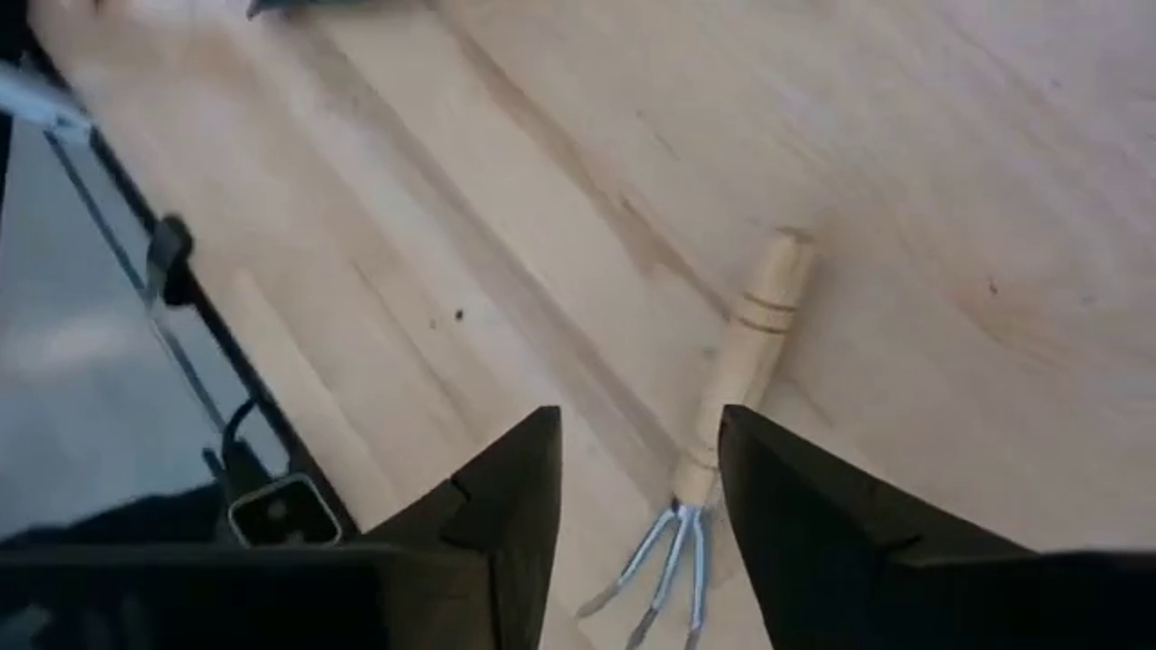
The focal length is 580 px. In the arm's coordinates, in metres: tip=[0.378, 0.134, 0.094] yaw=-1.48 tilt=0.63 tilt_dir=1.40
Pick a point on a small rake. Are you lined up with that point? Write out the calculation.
Small rake: at (745, 343)
Going straight down, the gripper lands at: (777, 342)
Offset right in the picture ≈ -0.009 m
Offset up in the picture ≈ -0.002 m
Picture right, in the arm's axes = (cos(yaw), sin(yaw)) = (cos(-1.48), sin(-1.48)) = (0.091, -0.996)
Picture up, in the arm's axes = (-sin(yaw), cos(yaw)) = (0.996, 0.091)
Move = offset right * picture right + offset up * picture up = -0.009 * (0.091, -0.996) + (-0.002) * (0.996, 0.091) = (-0.003, 0.009) m
New position = tip + move = (0.378, 0.134) + (-0.003, 0.009) = (0.375, 0.143) m
Distance to move = sqrt((-0.003)^2 + 0.009^2) = 0.009 m
Lined up (within 0.02 m)? 0.009 < 0.02, so yes
